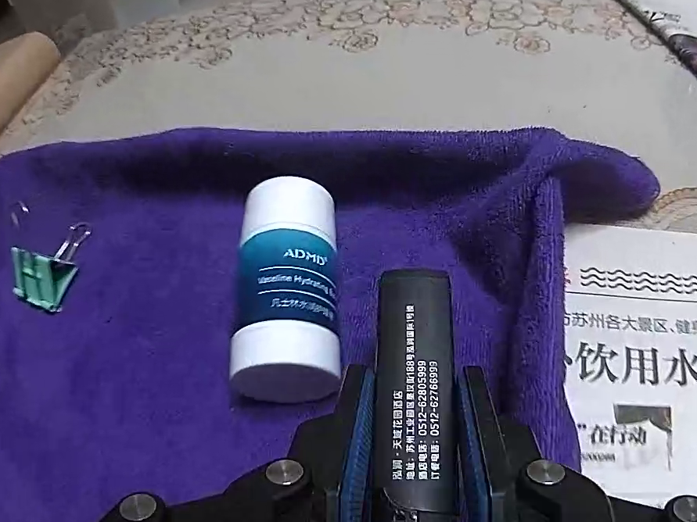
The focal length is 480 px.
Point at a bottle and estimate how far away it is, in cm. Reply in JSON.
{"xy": [285, 344], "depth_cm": 13.5}
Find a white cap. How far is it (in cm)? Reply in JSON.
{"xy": [285, 202], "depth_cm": 16.6}
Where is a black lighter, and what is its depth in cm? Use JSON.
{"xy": [414, 439], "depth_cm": 10.3}
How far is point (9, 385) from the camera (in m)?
0.169
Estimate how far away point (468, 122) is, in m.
0.242
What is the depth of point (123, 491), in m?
0.142
